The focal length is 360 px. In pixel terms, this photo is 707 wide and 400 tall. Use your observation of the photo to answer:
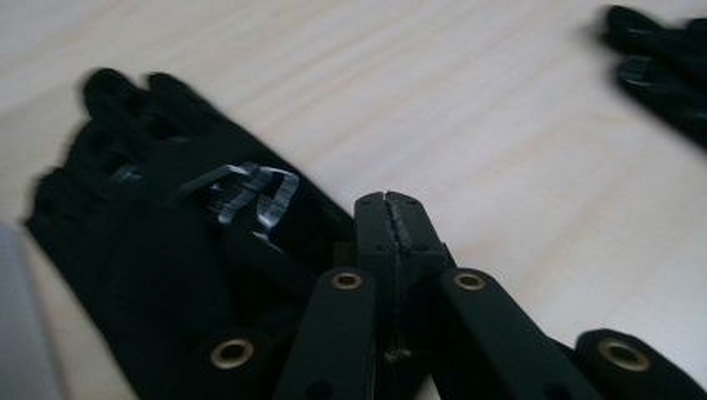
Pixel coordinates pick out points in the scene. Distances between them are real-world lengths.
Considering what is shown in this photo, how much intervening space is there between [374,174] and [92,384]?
139 millimetres

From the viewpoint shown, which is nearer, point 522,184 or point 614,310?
point 614,310

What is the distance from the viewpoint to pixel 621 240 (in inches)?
5.74

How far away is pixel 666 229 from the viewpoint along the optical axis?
147 millimetres

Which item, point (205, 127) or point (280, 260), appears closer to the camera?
point (280, 260)

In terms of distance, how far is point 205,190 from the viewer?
15.3 centimetres

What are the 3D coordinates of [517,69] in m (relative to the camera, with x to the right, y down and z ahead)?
(0.086, -0.069, 0.189)

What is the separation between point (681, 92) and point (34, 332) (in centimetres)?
29.3

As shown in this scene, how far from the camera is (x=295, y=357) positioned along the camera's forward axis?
53 mm

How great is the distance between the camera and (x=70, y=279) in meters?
0.146

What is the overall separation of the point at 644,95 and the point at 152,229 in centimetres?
22.9

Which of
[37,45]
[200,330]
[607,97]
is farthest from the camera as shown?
[37,45]

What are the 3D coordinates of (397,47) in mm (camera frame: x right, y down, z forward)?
(25, -86, 202)

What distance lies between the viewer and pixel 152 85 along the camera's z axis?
0.594 ft

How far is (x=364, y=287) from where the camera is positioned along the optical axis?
7.0 centimetres

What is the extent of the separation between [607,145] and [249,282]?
0.554 ft

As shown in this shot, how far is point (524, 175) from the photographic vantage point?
161 mm

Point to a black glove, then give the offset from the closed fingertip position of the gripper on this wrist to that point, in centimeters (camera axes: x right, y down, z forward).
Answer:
[165, 250], offset (-8.2, 1.2, 2.6)
